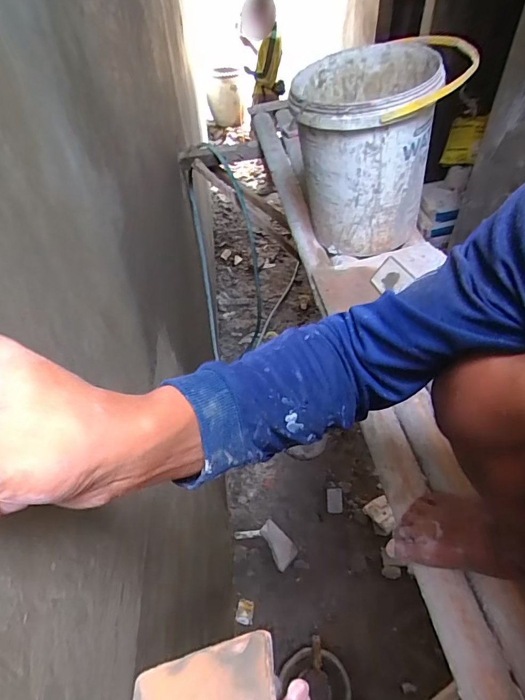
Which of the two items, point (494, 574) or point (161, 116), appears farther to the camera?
point (161, 116)

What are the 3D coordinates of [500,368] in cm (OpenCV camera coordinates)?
(15.7, 1.2, 28.1)

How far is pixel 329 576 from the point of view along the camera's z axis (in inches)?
71.41

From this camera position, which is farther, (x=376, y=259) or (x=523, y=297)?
(x=376, y=259)

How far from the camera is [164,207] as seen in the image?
1689 mm

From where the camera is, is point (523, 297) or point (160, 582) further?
point (160, 582)

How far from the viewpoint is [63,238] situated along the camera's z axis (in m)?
0.466

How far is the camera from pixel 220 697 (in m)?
0.288

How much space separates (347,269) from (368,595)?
4.707 feet

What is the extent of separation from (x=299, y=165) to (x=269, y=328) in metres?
1.504

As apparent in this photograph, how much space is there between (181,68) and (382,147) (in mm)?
1993

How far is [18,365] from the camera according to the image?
217mm

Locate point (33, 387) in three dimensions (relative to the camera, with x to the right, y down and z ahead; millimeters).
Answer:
(-111, 18, 206)

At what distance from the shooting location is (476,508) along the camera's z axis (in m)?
0.621

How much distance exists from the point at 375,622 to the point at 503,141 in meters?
2.082

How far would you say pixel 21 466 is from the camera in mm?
188

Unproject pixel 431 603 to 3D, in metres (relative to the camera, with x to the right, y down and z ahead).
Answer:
(0.239, 0.358, 0.602)

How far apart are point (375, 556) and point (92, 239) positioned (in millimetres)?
1785

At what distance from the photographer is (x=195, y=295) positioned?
2024mm

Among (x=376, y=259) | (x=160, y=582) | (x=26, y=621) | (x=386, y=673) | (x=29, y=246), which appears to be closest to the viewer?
(x=26, y=621)

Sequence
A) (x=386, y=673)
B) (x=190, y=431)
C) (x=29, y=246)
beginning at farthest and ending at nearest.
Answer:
(x=386, y=673) > (x=29, y=246) > (x=190, y=431)

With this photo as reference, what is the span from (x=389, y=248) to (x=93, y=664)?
952mm

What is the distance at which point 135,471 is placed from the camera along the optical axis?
0.752 feet
